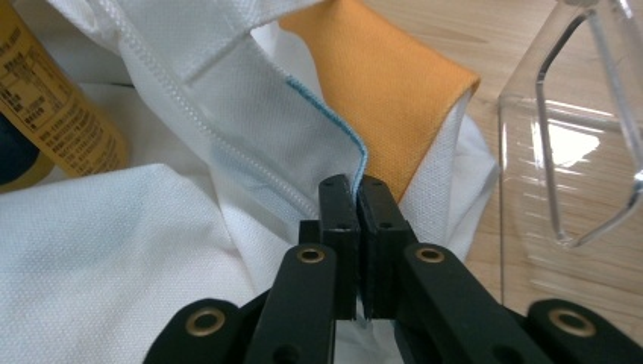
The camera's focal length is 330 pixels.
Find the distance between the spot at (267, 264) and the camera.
Somewhere near 9.3 cm.
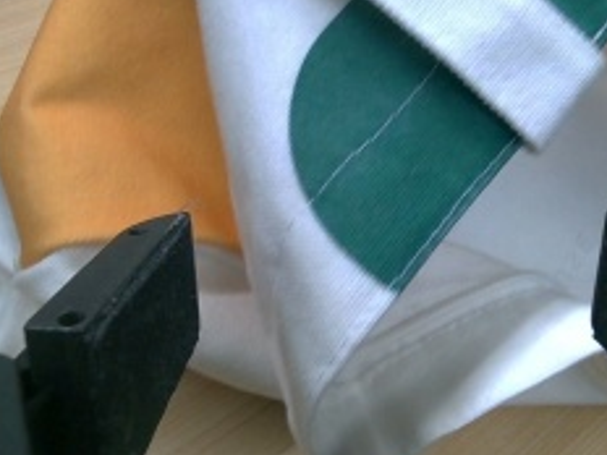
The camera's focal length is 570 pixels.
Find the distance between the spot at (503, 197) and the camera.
Somewhere near 27.0 cm.
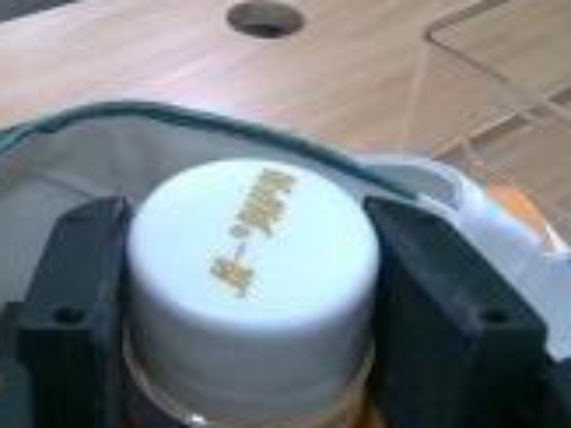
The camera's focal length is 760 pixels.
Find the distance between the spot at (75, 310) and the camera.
Somewhere near 7.2 cm.
